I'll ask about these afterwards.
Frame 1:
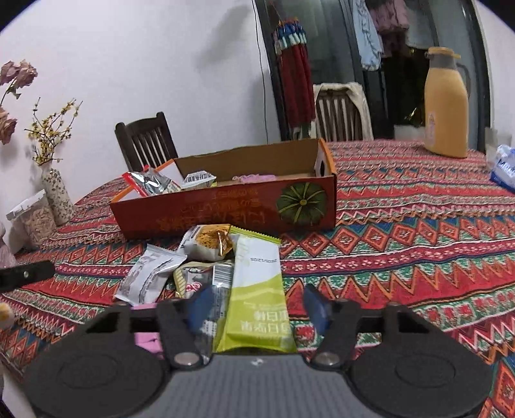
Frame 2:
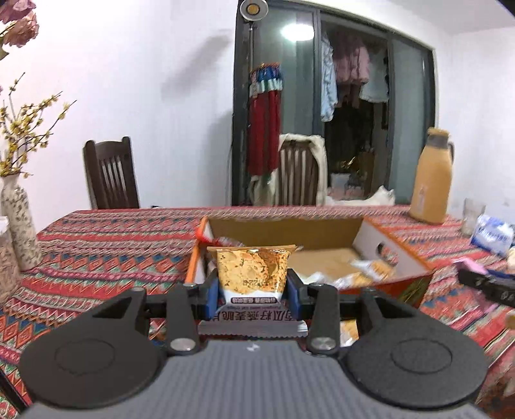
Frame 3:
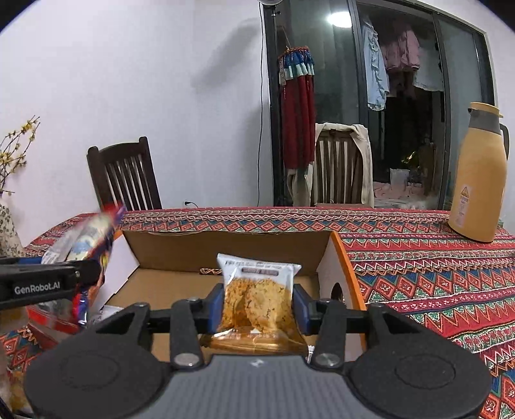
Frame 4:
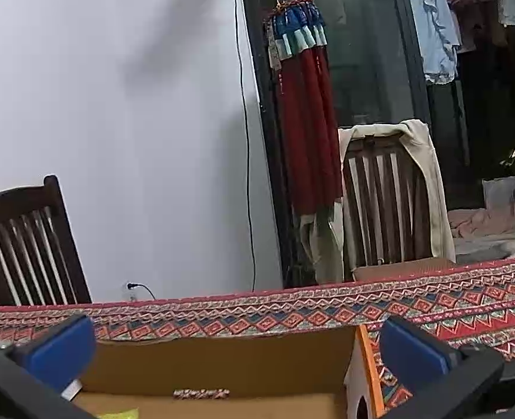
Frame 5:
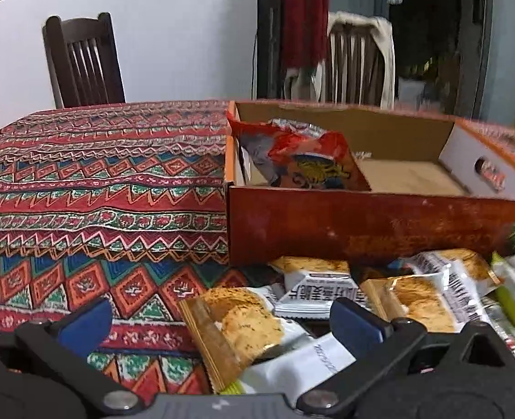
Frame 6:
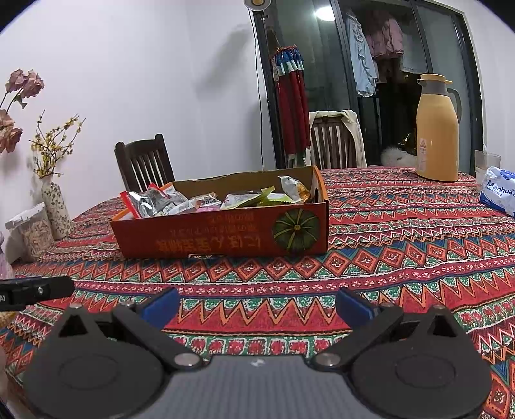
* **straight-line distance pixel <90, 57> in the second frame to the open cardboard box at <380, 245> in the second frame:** 1105 millimetres.
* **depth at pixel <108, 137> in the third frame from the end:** 1717 millimetres.
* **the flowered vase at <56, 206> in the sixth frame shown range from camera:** 510 millimetres.
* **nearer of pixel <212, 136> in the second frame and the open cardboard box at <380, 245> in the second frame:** The open cardboard box at <380, 245> in the second frame.
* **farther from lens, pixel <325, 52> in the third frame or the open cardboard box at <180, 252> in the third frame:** Pixel <325, 52> in the third frame.
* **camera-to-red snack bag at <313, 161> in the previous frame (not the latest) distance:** 247 millimetres.
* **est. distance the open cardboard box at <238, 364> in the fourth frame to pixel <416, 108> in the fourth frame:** 1833 millimetres.
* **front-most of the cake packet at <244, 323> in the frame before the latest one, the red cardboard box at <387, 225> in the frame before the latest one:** The cake packet.
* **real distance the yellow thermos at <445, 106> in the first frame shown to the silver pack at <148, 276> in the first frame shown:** 735 millimetres.
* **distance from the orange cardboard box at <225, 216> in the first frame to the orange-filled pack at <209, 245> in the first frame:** 50 millimetres.
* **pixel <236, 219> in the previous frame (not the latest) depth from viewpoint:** 246 millimetres.
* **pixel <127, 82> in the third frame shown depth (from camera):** 872 millimetres.
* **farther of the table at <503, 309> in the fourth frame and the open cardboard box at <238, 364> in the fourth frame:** The table.
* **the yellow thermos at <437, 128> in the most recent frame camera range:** 469 millimetres.
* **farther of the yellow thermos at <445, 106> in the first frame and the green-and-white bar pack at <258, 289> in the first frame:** The yellow thermos.
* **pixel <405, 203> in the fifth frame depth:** 238 millimetres.
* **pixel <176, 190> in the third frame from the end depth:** 1991 millimetres.
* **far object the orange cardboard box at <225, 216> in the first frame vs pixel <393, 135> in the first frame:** Pixel <393, 135> in the first frame.
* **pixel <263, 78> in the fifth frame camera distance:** 1866 millimetres.
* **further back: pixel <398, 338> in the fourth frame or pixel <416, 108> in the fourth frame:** Pixel <416, 108> in the fourth frame.
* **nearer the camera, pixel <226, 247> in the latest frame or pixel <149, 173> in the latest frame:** Pixel <226, 247> in the latest frame.
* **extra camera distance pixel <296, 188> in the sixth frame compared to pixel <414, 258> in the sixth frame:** 144 millimetres.
